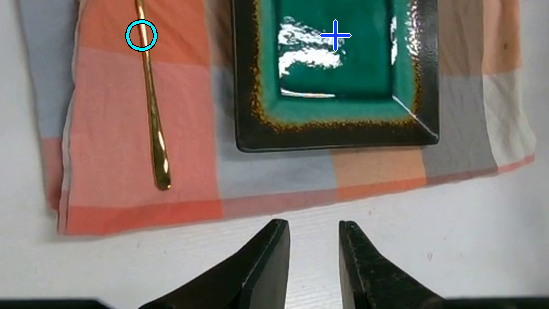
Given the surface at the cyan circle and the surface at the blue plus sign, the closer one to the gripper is the surface at the cyan circle.
